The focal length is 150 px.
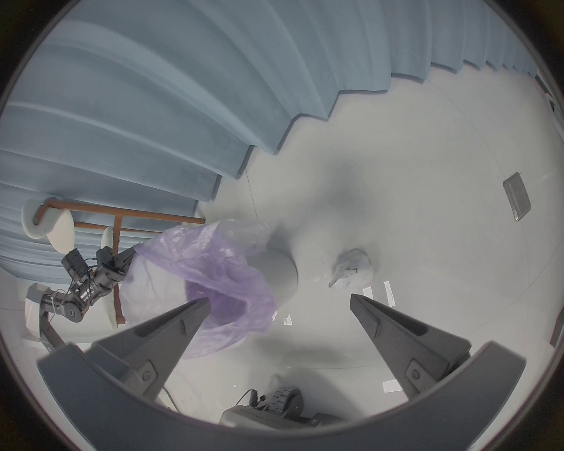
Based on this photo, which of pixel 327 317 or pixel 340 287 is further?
pixel 327 317

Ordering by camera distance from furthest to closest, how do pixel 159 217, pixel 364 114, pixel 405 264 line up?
pixel 159 217 → pixel 364 114 → pixel 405 264

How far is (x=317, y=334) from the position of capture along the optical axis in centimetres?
37.8

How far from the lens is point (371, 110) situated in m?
0.355

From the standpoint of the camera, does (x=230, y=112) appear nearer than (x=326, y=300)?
Yes

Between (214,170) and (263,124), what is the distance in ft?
0.765

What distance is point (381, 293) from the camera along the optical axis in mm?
313

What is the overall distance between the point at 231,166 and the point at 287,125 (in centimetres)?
24.9

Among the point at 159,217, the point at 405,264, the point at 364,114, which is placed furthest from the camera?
the point at 159,217

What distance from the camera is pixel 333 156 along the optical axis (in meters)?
0.414

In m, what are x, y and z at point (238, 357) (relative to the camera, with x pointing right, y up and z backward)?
(-0.187, -0.589, -0.530)

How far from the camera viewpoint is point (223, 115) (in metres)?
0.317

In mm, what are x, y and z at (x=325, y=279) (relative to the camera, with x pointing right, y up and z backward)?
(126, -145, -391)

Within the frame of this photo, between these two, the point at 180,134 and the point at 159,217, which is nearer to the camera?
the point at 180,134

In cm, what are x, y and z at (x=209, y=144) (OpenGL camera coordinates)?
(-22.5, 26.2, -42.0)

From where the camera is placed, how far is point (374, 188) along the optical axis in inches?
13.81

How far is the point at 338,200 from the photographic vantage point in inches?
15.67

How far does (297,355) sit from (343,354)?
151 mm

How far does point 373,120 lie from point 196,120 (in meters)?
0.528

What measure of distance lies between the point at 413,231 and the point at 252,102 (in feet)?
1.721

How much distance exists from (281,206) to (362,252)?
278 millimetres

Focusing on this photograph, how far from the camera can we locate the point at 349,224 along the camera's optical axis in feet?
1.238

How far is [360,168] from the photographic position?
14.61 inches
